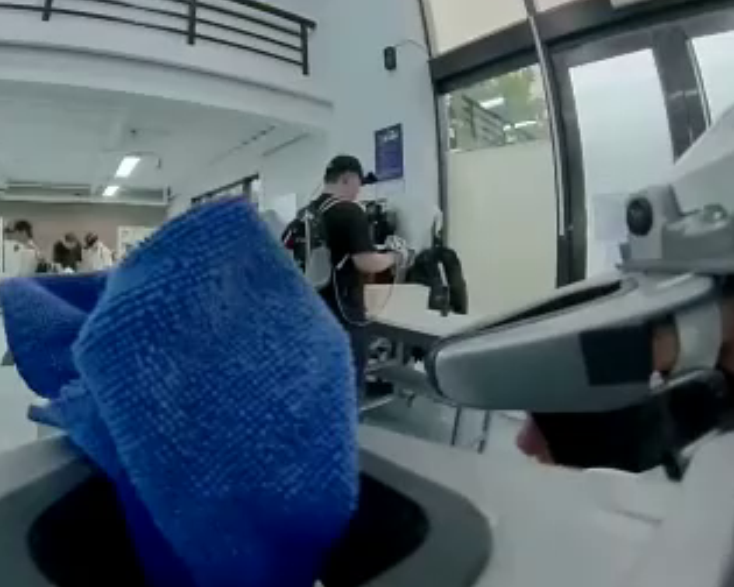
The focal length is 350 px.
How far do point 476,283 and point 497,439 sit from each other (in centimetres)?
115.1

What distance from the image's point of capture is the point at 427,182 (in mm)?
2848

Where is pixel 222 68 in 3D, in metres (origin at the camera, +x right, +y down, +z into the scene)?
(-1.086, -1.902, 2.414)

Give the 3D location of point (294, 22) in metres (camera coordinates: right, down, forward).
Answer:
(-0.569, -2.929, 3.147)

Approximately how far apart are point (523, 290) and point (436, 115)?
5.099 feet

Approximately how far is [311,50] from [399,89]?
4.721 ft

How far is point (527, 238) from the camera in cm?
260.6

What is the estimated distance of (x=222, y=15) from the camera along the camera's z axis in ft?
8.438

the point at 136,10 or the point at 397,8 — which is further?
the point at 397,8

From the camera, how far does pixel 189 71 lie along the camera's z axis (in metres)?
2.255

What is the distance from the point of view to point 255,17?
9.252ft

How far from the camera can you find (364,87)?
3031 millimetres

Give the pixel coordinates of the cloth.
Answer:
[213, 408]

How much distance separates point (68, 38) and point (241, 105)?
5.013 feet

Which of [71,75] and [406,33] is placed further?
[406,33]

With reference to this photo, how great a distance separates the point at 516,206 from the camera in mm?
2641

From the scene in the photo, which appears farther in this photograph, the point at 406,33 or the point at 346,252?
the point at 406,33

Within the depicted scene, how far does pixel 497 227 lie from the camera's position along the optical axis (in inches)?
108.27
